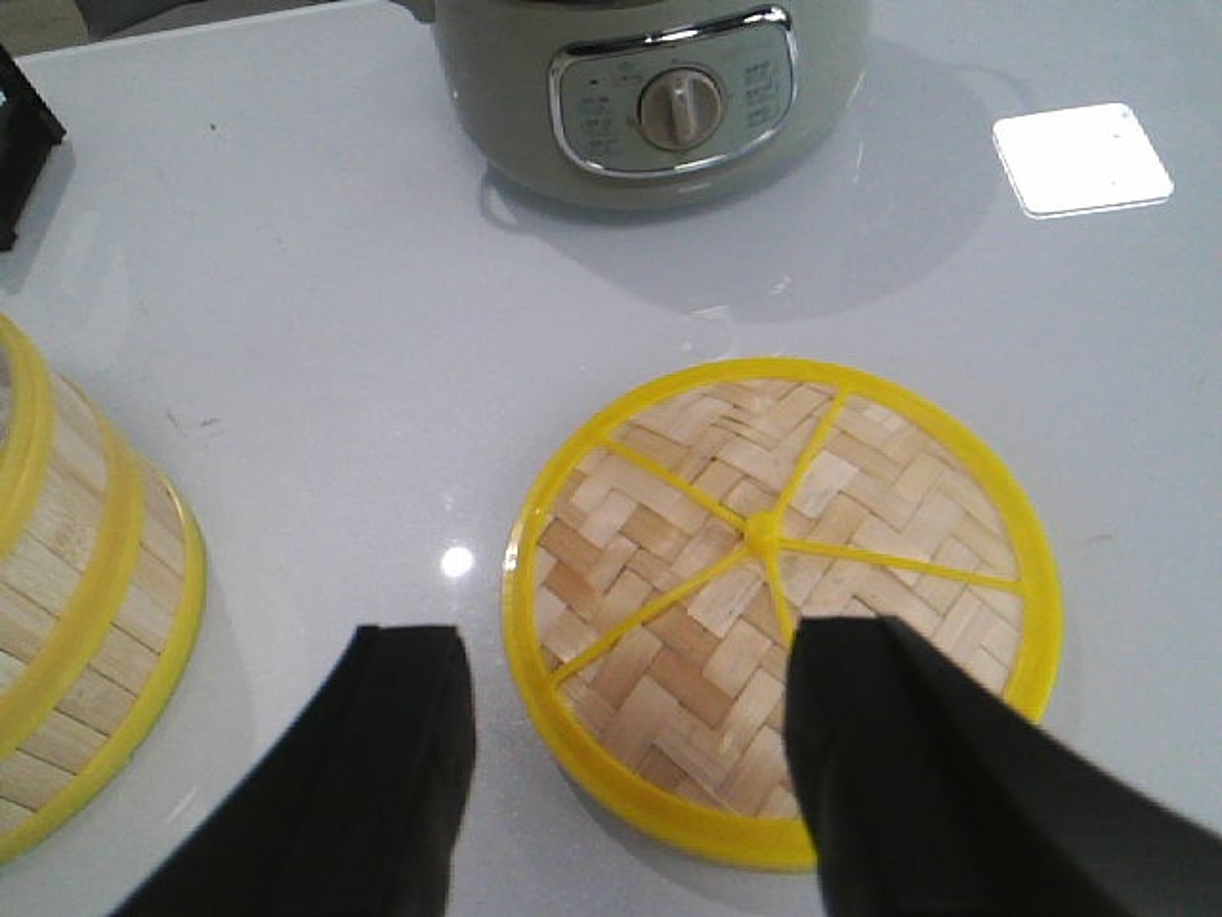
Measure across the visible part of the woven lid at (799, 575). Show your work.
Real size ≈ 22.0 cm
Endpoints: (548, 742), (988, 451)
Size in pixels = √((988 - 548)² + (742 - 451)²) = 528 px
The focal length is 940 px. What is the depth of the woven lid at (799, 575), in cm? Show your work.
Distance from the camera = focal length × real size / size in pixels = 940 × 22.0 / 528 = 39.2 cm
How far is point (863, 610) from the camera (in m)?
0.36
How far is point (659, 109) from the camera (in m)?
0.46
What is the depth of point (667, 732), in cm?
35.0
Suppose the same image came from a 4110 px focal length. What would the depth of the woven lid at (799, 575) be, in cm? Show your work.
Distance from the camera = focal length × real size / size in pixels = 4110 × 22.0 / 528 = 171.2 cm
